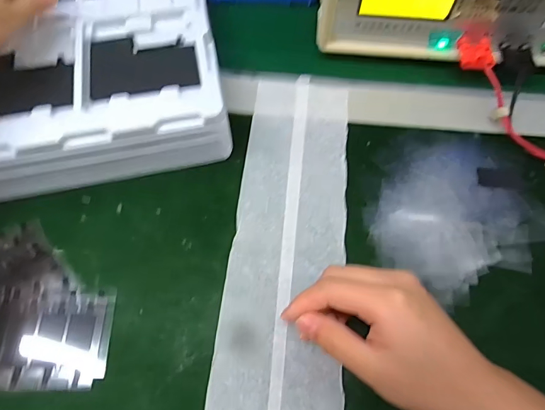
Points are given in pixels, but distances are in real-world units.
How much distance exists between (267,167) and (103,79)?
0.15m

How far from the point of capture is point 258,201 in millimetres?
340

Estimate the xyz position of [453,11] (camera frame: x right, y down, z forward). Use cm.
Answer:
(15.7, -16.8, 34.4)

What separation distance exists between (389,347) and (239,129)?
0.730ft

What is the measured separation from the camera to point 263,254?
322 millimetres

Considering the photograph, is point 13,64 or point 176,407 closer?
point 176,407

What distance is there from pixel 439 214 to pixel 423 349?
14.2cm

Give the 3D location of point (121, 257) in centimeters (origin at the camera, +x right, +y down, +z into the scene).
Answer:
(-11.9, 4.0, 31.8)

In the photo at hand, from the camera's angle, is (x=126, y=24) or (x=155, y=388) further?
(x=126, y=24)

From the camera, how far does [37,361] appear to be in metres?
0.29

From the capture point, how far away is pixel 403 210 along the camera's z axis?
33.5 centimetres

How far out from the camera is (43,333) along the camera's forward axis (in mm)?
294

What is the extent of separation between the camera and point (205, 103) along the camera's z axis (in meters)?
0.31

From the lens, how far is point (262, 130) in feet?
1.21

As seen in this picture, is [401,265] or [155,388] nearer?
[155,388]

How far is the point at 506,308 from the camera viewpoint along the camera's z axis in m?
0.31

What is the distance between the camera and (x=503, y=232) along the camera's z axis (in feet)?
1.07

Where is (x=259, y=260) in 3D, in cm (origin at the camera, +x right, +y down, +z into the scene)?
(-1.0, 4.3, 32.0)

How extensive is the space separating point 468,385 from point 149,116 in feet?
0.88

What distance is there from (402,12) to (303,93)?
0.11 meters

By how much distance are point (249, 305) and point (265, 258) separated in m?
0.04
